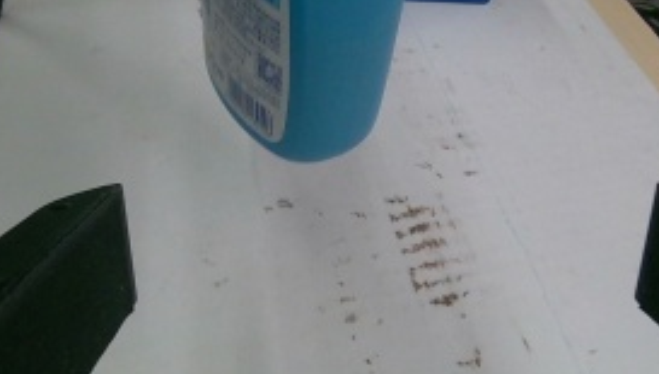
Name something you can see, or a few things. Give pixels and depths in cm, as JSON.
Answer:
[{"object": "bottle", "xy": [310, 1], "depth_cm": 13.6}]

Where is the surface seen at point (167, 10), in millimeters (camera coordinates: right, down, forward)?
(-117, -128, 377)

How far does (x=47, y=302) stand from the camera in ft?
0.224

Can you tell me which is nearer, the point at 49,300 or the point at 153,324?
the point at 49,300

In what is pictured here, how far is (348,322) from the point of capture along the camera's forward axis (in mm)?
267

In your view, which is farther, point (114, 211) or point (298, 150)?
point (298, 150)

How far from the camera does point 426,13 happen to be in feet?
1.432

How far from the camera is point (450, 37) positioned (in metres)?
0.423

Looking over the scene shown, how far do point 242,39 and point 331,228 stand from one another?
0.160 meters

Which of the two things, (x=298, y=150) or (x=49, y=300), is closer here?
(x=49, y=300)

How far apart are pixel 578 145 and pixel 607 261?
95mm

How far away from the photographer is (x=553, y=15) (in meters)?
0.475

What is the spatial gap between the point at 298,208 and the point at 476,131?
0.146 meters

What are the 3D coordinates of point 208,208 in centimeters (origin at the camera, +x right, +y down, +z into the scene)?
(-6.6, 1.2, 28.9)

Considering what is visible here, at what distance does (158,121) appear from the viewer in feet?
1.039

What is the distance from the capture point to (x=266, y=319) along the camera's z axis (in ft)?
0.851

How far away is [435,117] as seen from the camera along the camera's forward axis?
366 millimetres
